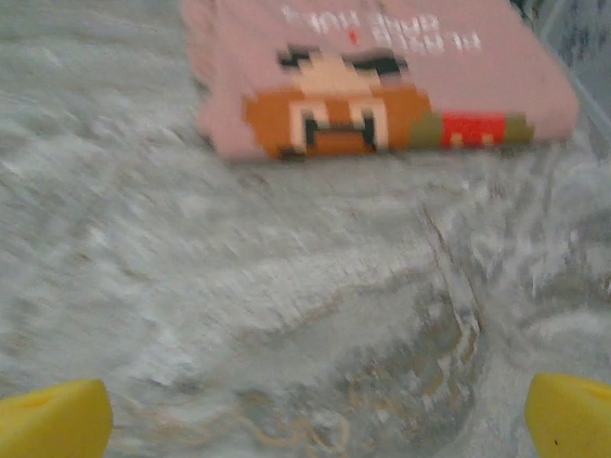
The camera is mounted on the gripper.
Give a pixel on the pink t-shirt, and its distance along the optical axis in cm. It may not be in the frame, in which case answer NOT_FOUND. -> column 399, row 53, 27.5 centimetres
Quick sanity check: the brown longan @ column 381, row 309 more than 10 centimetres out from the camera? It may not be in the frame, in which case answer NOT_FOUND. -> NOT_FOUND
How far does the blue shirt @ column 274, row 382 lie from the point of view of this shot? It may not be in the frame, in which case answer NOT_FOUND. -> NOT_FOUND
